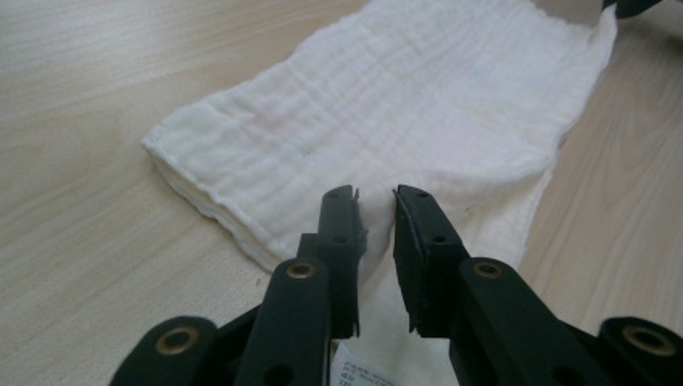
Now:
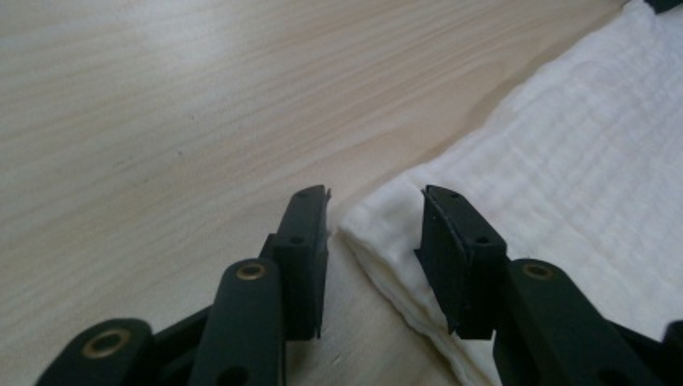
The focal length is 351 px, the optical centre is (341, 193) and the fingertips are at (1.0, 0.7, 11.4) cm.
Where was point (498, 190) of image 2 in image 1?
[282, 103]
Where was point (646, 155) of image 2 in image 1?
[419, 80]
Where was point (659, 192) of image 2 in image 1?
[426, 106]
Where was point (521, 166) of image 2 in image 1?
[302, 86]
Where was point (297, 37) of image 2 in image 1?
out of view
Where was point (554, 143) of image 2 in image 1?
[333, 70]
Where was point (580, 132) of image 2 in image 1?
[358, 62]
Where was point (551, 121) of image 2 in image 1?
[331, 53]
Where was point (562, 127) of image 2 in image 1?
[342, 58]
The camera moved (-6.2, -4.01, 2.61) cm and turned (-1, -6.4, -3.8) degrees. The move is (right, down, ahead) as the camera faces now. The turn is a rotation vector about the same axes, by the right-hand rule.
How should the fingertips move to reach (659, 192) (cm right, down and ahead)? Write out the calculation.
In image 1: (426, 106)
Lens distortion: small
With the camera's turn undone = (426, 106) rotated by (1, 6.4, 3.8) degrees = (475, 104)
Shift in x = 475 - 659 = -184 px
Pixels from centre = 475 - 341 = 134 px
Depth = (focal length * move right - pixels from centre * move ahead) / shift = (351 * (-6.2) - 134 * 2.61) / (-184) = (-2176.2 - 349.74) / (-184) = -2525.94 / (-184) = 13.7 cm
Right of the camera = (x - centre x) * depth / focal length = (659 - 341) * 13.7 / 351 = 12.4 cm
Down from the camera = (y - centre y) * depth / focal length = (192 - 193) * 13.7 / 351 = 0.0 cm
Offset = (right, down, depth) - fingertips = (12.4, 0.0, 13.7) - (1.0, 0.7, 11.4) = (11.4, -0.7, 2.3) cm
Between the fingers? no
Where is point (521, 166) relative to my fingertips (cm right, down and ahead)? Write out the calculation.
In image 1: (302, 86)
Lens distortion: small
With the camera's turn undone = (302, 86) rotated by (1, 6.4, 3.8) degrees = (349, 79)
Shift in x = 349 - 521 = -172 px
Pixels from centre = 349 - 341 = 8 px
Depth = (focal length * move right - pixels from centre * move ahead) / shift = (351 * (-6.2) - 8 * 2.61) / (-172) = (-2176.2 - 20.88) / (-172) = -2197.08 / (-172) = 12.8 cm
Right of the camera = (x - centre x) * depth / focal length = (521 - 341) * 12.8 / 351 = 6.6 cm
Down from the camera = (y - centre y) * depth / focal length = (166 - 193) * 12.8 / 351 = -1.0 cm
Offset = (right, down, depth) - fingertips = (6.6, -1.0, 12.8) - (1.0, 0.7, 11.4) = (5.6, -1.7, 1.4) cm
Between the fingers? no
